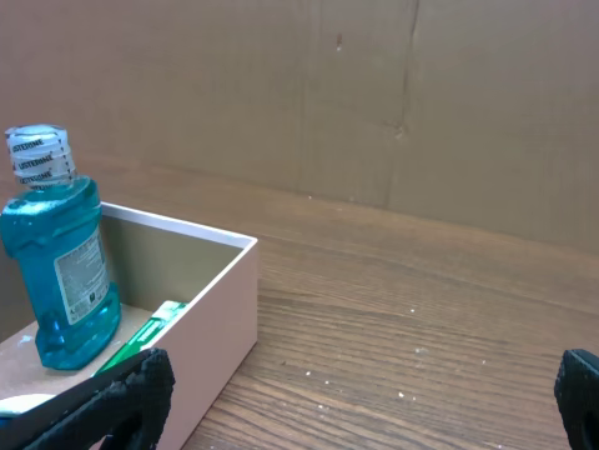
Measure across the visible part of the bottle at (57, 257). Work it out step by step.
True size ≈ 17.5 cm
Endpoints: (32, 125), (78, 367)
Size in the image = √((78 − 32)² + (367 − 125)²) = 246 px
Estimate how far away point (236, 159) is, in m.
0.67
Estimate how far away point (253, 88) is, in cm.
60.9
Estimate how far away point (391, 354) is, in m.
0.36
